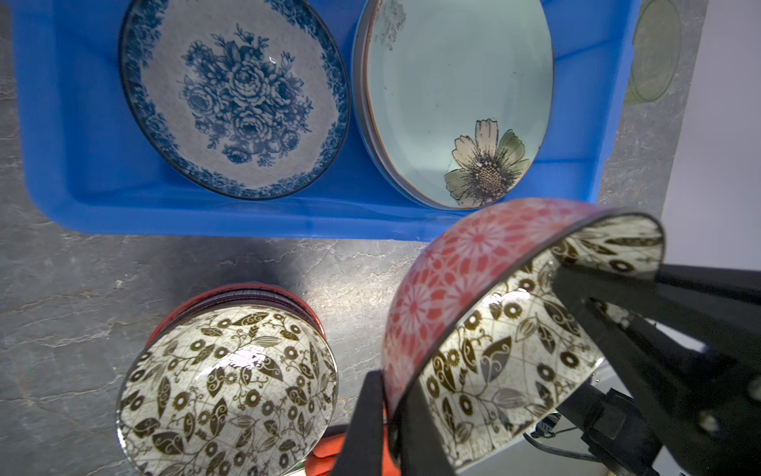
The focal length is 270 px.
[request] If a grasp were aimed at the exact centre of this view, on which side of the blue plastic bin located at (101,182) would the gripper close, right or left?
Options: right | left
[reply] right
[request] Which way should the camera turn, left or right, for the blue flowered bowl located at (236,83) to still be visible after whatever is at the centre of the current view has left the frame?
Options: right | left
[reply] left
